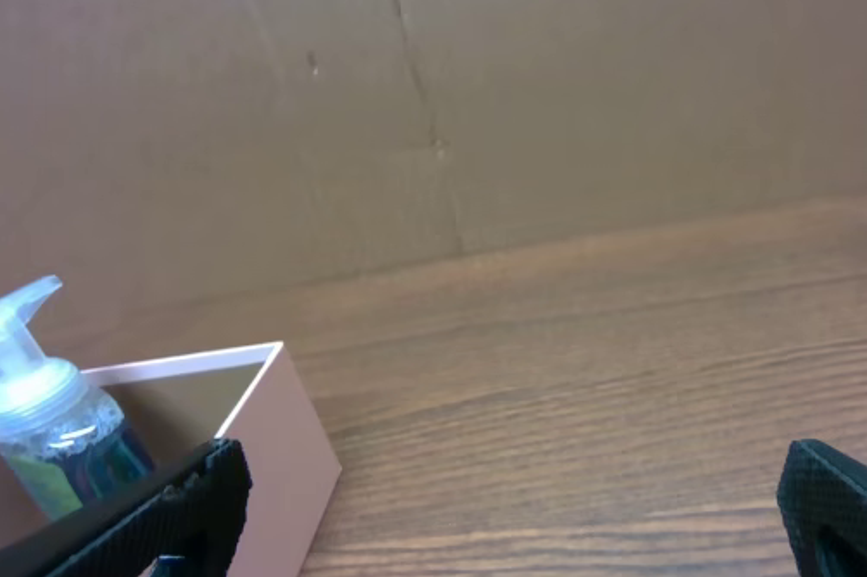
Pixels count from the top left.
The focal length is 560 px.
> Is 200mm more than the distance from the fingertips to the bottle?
No.
